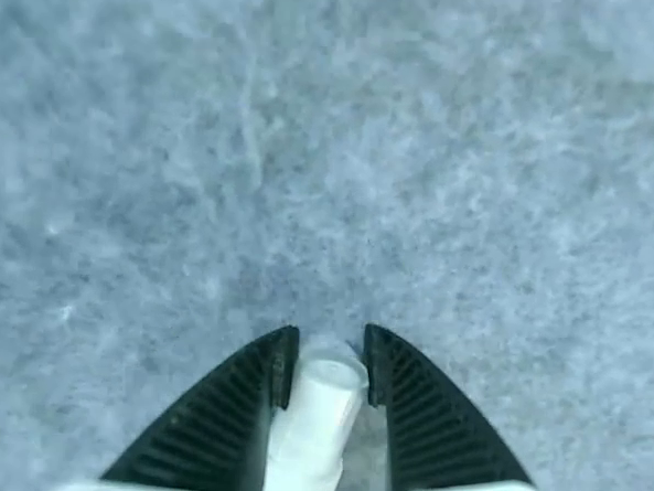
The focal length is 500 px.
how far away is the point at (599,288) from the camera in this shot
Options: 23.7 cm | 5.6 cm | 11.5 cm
11.5 cm
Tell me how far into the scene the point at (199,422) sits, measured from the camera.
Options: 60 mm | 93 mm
93 mm
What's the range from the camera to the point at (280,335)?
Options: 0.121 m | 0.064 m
0.121 m
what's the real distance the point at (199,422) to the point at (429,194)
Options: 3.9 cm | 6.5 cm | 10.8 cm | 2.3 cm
6.5 cm
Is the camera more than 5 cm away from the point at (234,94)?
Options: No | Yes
Yes
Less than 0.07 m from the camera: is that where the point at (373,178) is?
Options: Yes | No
No
